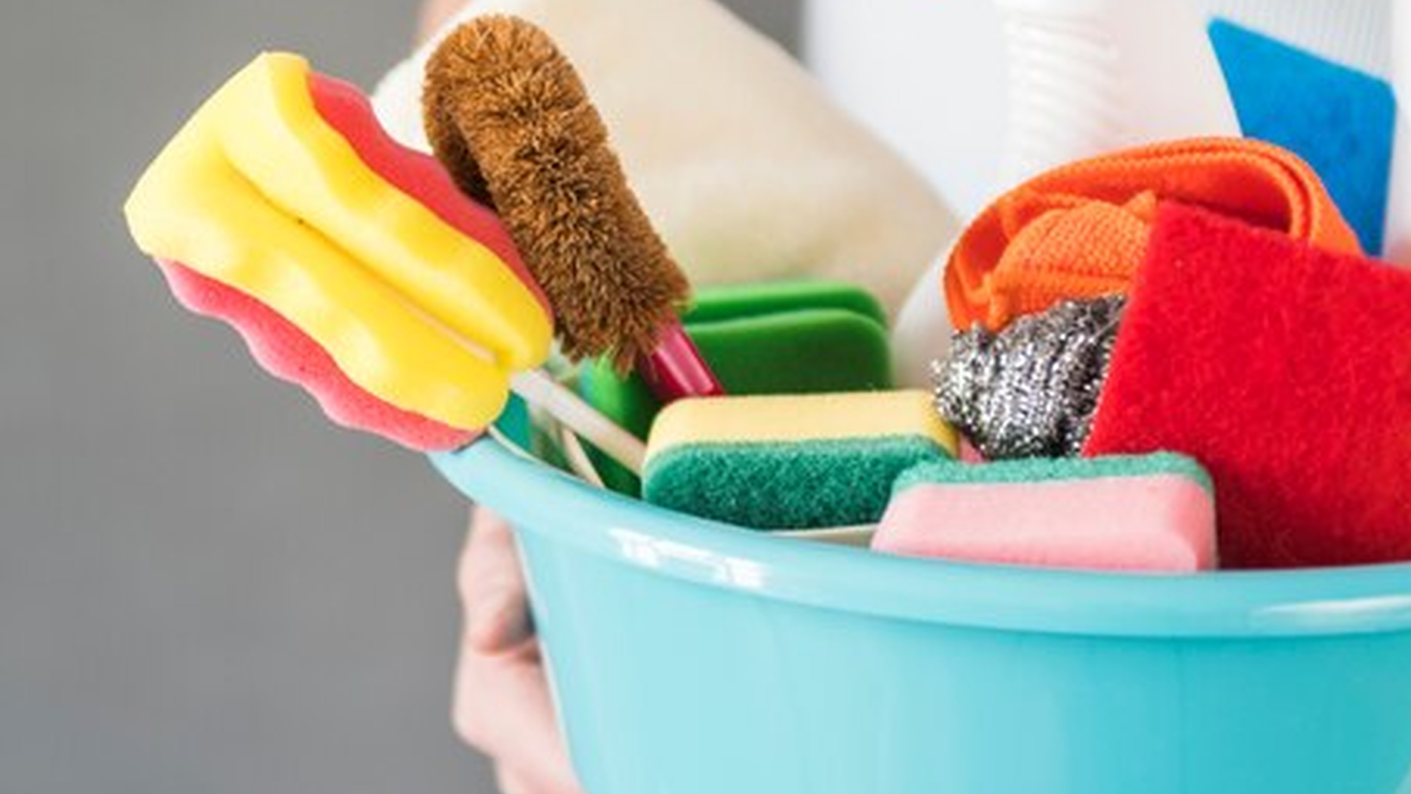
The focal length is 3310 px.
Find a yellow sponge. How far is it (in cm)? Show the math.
Location: (344, 241)
Edges: (185, 126), (521, 368)
Apparent span = √((521 − 185)² + (368 − 126)²) = 414 px
Actual span ≈ 11.3 cm
Distance from the camera = focal length × actual span ÷ apparent span = 3310 × 11.3 ÷ 414 = 90.3 cm
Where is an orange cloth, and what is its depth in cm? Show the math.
Location: (1119, 222)
Edges: (945, 272), (1312, 172)
Apparent span = √((1312 − 945)² + (272 − 172)²) = 380 px
Actual span ≈ 11.1 cm
Distance from the camera = focal length × actual span ÷ apparent span = 3310 × 11.1 ÷ 380 = 96.7 cm
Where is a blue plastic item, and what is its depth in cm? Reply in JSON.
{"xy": [1091, 727], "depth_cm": 88.1}
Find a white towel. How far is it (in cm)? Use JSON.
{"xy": [711, 119], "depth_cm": 112.4}
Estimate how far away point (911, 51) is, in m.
1.42
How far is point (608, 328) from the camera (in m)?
0.95
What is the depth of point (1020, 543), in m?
0.86
